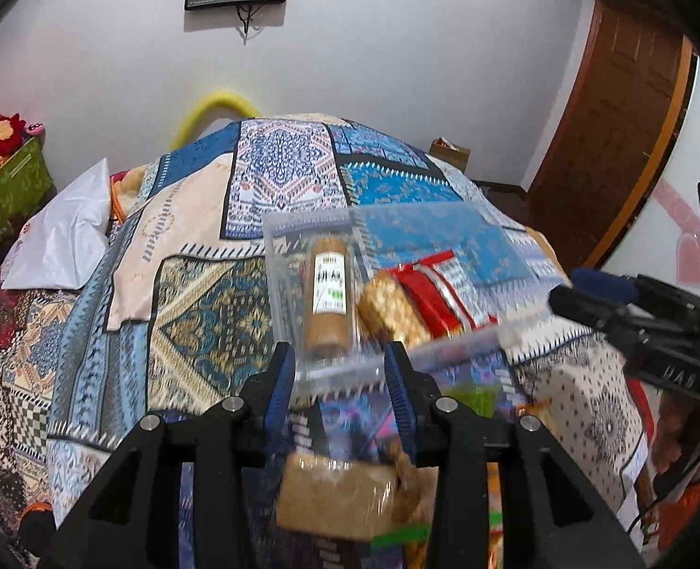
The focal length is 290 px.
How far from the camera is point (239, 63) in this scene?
85.2 centimetres

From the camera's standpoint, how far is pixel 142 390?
0.203 m

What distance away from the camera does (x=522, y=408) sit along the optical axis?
0.732 ft

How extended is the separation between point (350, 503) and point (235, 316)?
202mm

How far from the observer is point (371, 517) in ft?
0.428

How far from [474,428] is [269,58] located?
1.321 metres

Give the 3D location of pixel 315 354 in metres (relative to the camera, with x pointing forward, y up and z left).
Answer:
(0.209, -0.053, 0.026)

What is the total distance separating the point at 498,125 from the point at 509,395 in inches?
71.17

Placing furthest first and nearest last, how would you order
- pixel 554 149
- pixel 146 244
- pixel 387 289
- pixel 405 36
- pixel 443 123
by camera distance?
1. pixel 554 149
2. pixel 443 123
3. pixel 405 36
4. pixel 146 244
5. pixel 387 289

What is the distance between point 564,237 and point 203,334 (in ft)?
7.176

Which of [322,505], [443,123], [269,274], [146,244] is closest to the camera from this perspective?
[322,505]

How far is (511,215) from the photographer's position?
1.727 meters

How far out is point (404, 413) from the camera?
0.081 metres

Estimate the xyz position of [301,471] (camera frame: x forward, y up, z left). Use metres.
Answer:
(0.154, -0.121, 0.030)

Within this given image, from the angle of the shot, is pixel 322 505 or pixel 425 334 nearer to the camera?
pixel 322 505

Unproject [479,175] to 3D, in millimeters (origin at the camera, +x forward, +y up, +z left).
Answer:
(1739, 749, -903)

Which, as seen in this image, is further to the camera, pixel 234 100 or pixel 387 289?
pixel 234 100

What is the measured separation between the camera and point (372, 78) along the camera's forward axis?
107.4cm

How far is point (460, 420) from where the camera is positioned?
0.228 feet

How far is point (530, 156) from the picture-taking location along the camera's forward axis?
5.573 feet

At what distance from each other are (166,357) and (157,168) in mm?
479

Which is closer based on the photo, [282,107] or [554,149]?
[282,107]

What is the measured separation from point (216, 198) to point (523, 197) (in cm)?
229.9
